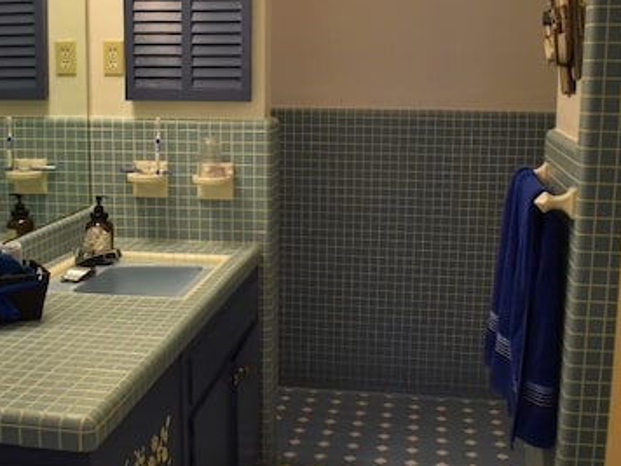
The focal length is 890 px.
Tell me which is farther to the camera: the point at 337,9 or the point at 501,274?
the point at 337,9

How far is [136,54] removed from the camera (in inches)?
113

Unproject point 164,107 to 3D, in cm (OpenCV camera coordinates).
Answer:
(-48, -42, 292)

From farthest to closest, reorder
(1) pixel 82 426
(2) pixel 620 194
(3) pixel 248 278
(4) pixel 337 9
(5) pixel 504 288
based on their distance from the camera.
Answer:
(4) pixel 337 9
(3) pixel 248 278
(5) pixel 504 288
(2) pixel 620 194
(1) pixel 82 426

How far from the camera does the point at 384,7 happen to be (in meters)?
3.67

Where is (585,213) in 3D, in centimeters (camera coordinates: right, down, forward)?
(56, -4, 183)

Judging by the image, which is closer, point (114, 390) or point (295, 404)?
point (114, 390)

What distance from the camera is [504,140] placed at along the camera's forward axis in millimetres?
3680

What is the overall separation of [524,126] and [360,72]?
2.32ft

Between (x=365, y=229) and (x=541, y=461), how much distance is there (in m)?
1.64

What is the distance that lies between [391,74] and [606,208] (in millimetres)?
2008

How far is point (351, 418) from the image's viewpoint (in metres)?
3.68

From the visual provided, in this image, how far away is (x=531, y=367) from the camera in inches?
82.9

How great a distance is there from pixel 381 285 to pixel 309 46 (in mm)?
1066

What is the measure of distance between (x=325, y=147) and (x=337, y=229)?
357mm

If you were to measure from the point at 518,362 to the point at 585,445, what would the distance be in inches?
11.1

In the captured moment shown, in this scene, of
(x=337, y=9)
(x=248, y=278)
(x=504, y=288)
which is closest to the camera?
(x=504, y=288)

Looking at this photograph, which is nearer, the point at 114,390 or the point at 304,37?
the point at 114,390

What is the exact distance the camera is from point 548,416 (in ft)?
6.90

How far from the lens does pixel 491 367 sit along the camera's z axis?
2.45 metres

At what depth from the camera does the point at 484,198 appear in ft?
12.3

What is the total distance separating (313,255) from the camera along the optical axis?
387cm

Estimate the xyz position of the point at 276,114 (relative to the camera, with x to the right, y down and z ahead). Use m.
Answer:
(-0.14, -0.50, 3.76)
